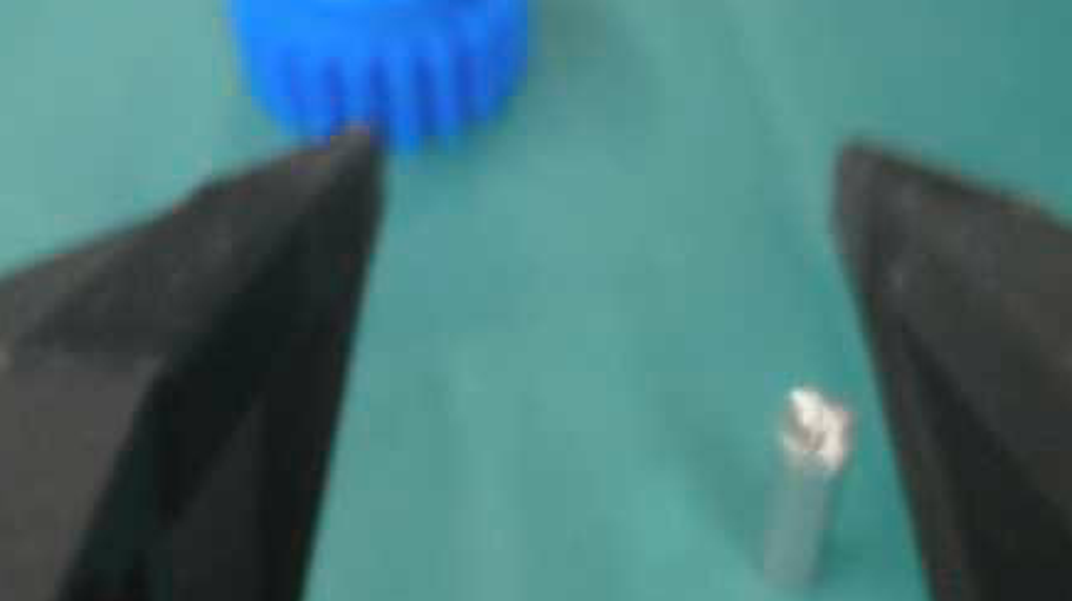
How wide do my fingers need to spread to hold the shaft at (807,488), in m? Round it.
0.01 m
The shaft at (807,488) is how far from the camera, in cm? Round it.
27 cm
